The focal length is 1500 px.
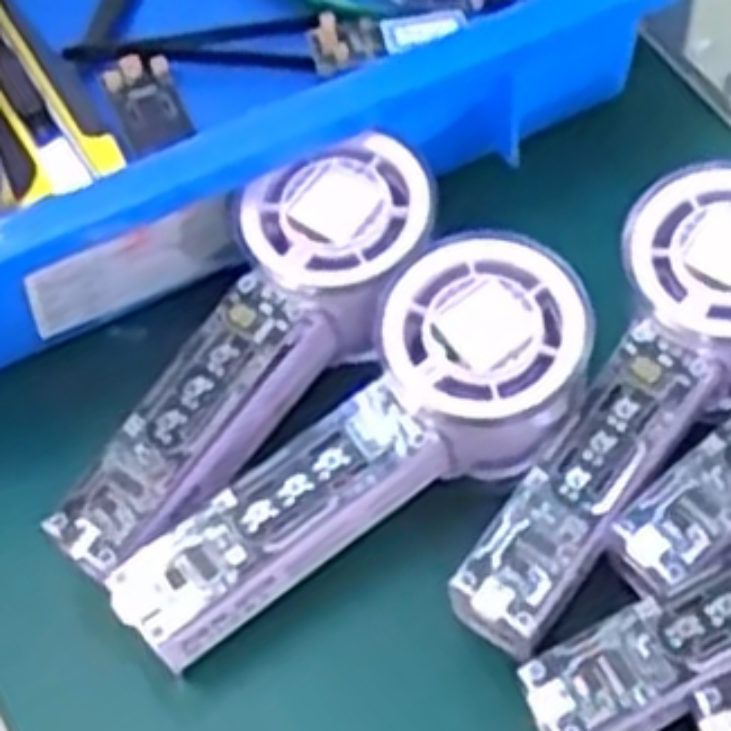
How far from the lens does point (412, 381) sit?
0.409 meters

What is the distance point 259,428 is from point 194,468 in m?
0.025

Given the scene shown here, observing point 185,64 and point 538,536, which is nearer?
point 538,536

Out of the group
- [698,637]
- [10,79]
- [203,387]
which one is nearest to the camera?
[698,637]

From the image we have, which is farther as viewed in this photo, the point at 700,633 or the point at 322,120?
the point at 322,120

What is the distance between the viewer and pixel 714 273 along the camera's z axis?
412 mm

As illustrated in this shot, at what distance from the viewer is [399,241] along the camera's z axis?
430 millimetres

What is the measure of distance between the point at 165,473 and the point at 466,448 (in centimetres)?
8.5

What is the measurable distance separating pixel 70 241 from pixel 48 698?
0.148 m

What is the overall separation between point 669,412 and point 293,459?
103 mm

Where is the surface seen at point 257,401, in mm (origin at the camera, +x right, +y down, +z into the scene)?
(-31, 10, 427)

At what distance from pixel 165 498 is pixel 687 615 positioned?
14.3 cm

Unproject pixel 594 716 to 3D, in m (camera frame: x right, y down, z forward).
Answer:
(0.057, 0.087, 0.374)

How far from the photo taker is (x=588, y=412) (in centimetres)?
41.2

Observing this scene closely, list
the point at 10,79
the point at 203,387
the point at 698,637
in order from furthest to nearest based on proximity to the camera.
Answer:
the point at 10,79 → the point at 203,387 → the point at 698,637

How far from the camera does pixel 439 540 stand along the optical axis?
444 millimetres

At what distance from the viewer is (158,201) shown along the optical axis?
0.424 metres

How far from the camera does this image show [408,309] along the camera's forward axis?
0.413 m

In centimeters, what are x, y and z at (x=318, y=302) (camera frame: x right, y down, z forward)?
(-1.3, -1.8, 42.8)

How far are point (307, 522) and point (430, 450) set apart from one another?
3.9cm

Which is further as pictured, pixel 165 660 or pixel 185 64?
pixel 185 64

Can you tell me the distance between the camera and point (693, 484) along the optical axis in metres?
0.405

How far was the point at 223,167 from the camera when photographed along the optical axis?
42.7 cm
